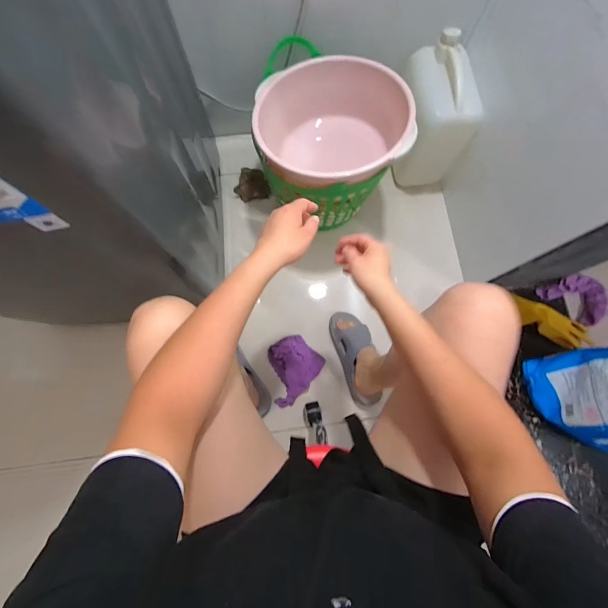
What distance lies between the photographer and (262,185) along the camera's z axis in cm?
99.5

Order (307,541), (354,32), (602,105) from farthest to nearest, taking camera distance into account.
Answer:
(354,32), (602,105), (307,541)

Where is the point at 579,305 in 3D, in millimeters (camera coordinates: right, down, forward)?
(868, 4, 1005)

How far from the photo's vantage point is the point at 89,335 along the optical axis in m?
1.17

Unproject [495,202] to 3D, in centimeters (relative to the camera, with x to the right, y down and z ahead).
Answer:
(50.7, -27.0, 84.0)

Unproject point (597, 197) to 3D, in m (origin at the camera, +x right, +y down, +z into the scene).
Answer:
(0.508, -0.186, 0.549)

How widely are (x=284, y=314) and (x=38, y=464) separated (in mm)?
939

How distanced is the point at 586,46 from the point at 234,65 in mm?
755

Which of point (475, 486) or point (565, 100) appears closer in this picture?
point (475, 486)

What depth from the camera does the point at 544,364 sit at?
2.905 ft

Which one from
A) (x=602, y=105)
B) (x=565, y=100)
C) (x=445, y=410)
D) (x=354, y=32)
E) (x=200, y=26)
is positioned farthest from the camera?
(x=354, y=32)

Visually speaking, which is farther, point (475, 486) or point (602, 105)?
point (602, 105)

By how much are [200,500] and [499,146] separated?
3.254 feet

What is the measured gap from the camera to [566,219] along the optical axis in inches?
24.31

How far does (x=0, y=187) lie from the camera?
287mm

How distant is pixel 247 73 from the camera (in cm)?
85.5

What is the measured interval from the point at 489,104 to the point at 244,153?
725 mm

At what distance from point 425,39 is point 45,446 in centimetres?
168.5

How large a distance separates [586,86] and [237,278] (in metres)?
0.71

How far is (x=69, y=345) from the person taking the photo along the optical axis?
3.667 feet

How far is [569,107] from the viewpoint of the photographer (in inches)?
23.74

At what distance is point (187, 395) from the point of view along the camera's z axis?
35.0cm
